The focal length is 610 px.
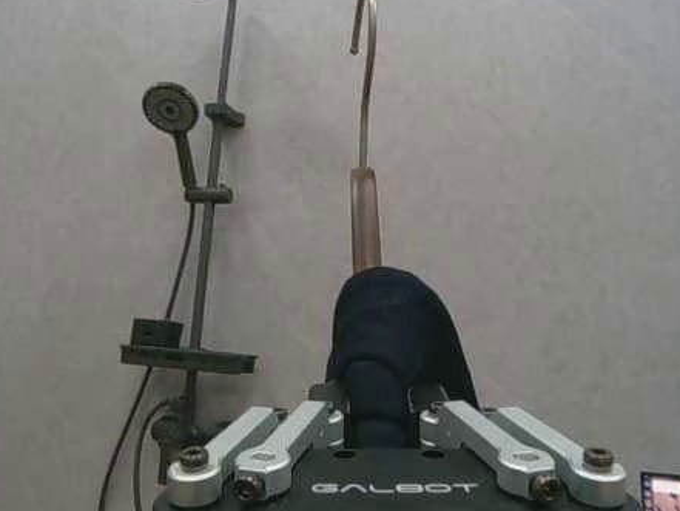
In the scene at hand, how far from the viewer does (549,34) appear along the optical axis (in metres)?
1.278

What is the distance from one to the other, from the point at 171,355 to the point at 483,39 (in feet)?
3.098

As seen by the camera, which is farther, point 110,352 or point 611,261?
point 110,352

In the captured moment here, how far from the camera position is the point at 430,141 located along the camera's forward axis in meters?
1.308

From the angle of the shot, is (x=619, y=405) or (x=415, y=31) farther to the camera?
(x=415, y=31)

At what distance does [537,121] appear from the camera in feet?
4.133

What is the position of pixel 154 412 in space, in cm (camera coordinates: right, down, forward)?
(-40.1, 34.3, 131.5)

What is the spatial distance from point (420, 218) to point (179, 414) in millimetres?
663

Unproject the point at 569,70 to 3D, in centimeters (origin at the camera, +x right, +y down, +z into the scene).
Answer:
(48.1, -38.7, 125.9)

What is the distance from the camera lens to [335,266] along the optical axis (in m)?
1.321

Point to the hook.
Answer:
(369, 45)

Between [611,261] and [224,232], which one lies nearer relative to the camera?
[611,261]

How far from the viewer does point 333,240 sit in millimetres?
1330

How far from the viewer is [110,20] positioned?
1.554 metres

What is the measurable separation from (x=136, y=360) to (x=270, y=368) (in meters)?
0.281

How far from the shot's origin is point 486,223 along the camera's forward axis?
1.257 m

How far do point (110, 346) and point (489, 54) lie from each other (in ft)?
3.563

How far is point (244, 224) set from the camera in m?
1.386
